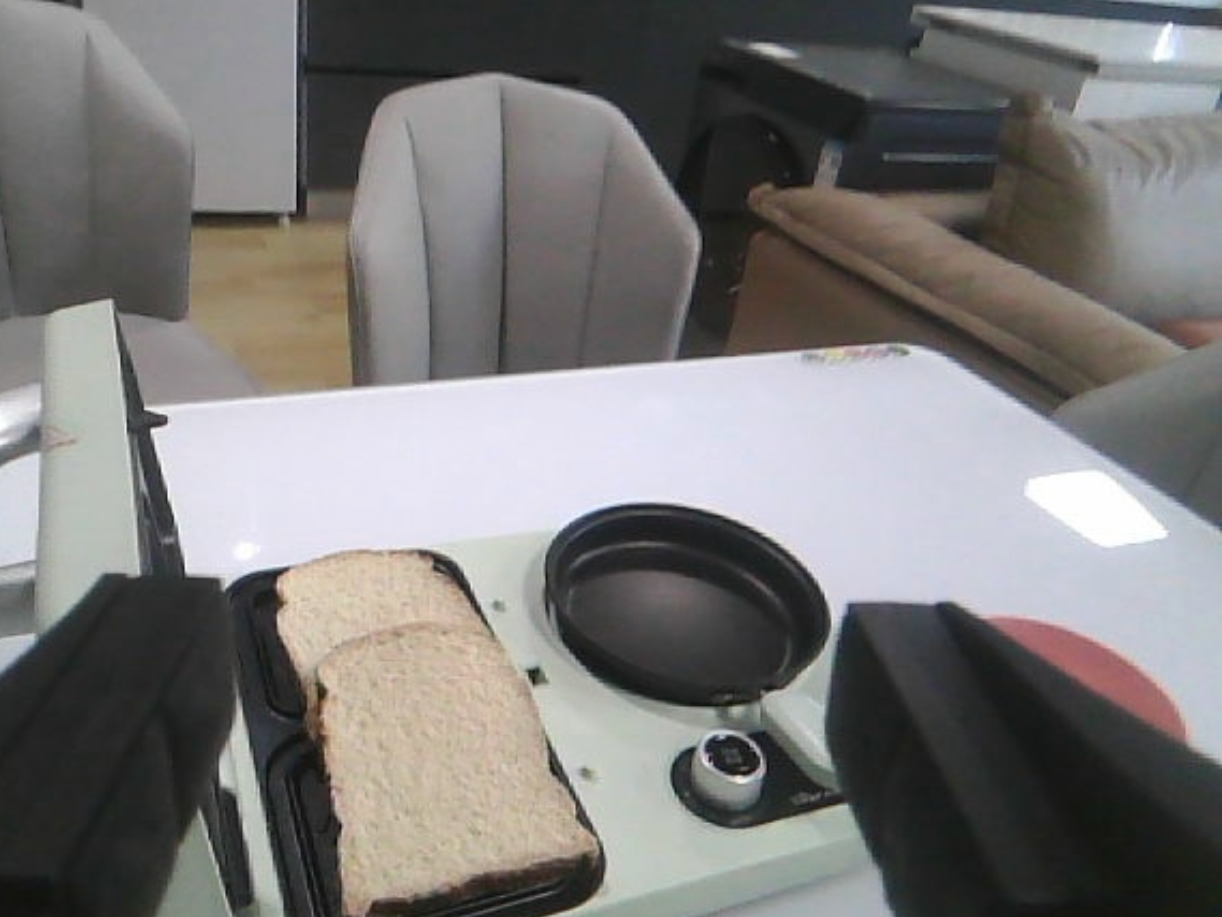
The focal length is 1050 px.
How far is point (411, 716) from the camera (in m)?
0.48
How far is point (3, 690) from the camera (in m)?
0.09
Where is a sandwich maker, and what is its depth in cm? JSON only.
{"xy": [699, 772], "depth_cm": 49.2}
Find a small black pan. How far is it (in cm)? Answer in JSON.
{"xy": [675, 600], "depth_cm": 62.8}
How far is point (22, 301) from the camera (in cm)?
162.0
